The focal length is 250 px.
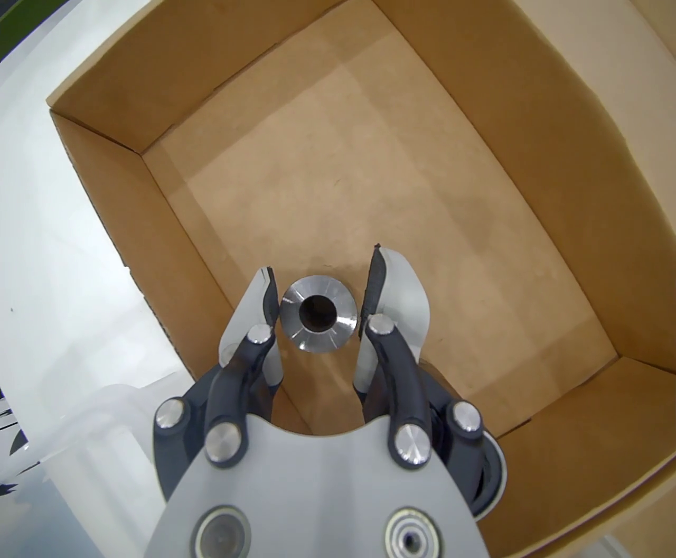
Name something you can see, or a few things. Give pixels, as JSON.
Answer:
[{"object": "round steel bushing", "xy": [319, 314]}]

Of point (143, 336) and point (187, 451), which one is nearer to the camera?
point (187, 451)

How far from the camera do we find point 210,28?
0.451 ft

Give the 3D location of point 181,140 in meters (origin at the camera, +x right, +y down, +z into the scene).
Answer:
(-0.106, -0.092, 0.180)

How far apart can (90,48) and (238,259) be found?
0.761 feet

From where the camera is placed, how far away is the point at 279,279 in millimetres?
171

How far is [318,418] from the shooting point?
0.169 metres

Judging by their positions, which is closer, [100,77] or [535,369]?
[100,77]

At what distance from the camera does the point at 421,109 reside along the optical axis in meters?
0.159

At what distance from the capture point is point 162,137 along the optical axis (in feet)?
0.595

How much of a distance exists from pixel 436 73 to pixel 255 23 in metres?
0.117

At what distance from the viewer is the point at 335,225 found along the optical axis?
0.547 ft

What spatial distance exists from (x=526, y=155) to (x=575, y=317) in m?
0.106

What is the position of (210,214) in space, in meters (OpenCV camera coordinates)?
(-0.083, -0.037, 0.177)

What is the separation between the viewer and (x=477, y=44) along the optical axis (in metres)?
0.119

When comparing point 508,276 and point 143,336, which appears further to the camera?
point 143,336

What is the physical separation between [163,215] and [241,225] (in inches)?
2.00

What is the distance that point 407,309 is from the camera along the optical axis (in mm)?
97
